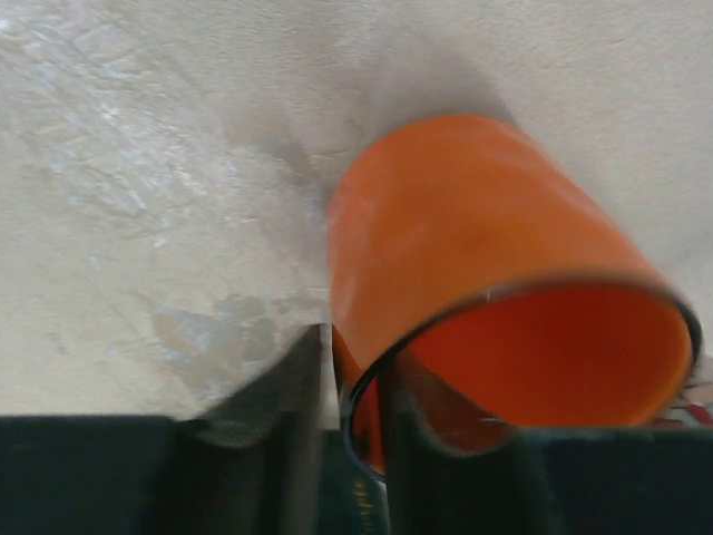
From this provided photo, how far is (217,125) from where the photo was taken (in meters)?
0.16

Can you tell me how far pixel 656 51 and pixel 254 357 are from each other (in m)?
0.19

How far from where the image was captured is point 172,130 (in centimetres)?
15.4

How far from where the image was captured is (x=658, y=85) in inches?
6.74

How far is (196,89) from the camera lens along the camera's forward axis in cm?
14.9

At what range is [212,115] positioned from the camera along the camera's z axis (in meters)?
0.15

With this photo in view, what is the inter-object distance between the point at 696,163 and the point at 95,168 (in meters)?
0.22

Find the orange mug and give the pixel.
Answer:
(461, 244)

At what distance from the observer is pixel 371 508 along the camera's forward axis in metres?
0.22

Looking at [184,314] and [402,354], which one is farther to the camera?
[184,314]

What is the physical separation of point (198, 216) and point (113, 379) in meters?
0.09

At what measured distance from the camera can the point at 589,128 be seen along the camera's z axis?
17.7 cm

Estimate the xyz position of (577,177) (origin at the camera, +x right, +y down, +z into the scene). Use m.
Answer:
(0.086, -0.035, 0.188)

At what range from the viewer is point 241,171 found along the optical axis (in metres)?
0.17

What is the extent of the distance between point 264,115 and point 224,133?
0.01 metres

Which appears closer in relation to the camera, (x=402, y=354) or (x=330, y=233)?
(x=402, y=354)

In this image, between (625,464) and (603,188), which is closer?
(625,464)

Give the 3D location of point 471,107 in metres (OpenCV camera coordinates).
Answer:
(0.039, -0.054, 0.165)
